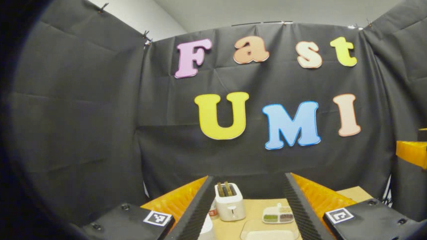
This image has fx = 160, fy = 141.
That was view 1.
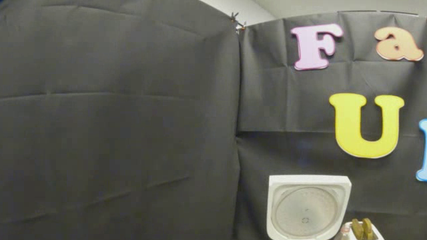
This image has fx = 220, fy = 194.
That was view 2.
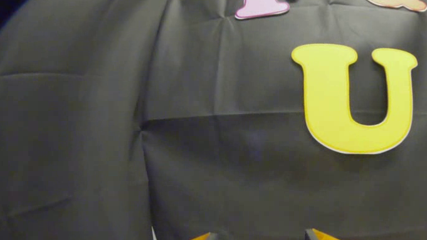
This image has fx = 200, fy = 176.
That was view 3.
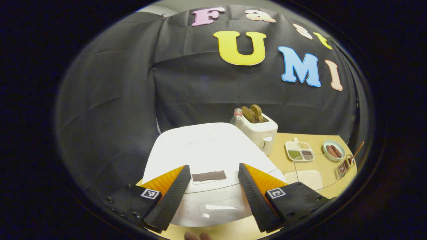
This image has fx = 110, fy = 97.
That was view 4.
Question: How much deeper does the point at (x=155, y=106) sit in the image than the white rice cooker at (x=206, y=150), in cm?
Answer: 61.0cm

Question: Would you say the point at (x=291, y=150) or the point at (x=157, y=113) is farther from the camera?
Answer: the point at (x=157, y=113)

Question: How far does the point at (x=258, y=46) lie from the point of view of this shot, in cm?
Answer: 47.4cm

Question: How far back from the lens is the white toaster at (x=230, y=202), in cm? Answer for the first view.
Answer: 66.5cm

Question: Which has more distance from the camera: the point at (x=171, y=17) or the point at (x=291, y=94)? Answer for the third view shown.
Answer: the point at (x=171, y=17)

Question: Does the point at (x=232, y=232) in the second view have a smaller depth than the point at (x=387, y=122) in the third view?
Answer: no

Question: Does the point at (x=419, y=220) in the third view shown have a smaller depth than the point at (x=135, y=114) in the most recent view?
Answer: yes

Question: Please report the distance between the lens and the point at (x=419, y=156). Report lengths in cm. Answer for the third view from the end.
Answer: 60.2cm

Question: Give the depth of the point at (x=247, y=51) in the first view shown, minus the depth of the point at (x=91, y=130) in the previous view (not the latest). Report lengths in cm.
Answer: 43.3cm

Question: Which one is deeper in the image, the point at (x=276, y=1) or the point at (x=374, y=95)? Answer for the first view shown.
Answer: the point at (x=276, y=1)

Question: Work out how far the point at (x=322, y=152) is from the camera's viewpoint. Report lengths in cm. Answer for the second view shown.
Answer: 93.4cm

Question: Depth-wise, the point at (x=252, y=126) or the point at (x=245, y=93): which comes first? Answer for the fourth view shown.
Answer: the point at (x=252, y=126)

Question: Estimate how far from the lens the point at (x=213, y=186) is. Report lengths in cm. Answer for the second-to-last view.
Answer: 58.0cm

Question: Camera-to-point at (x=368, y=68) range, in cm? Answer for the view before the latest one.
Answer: 41.0cm

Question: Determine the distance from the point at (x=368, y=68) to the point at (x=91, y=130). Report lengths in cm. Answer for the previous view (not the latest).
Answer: 85.6cm

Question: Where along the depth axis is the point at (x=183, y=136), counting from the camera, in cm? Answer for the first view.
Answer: 109.2cm

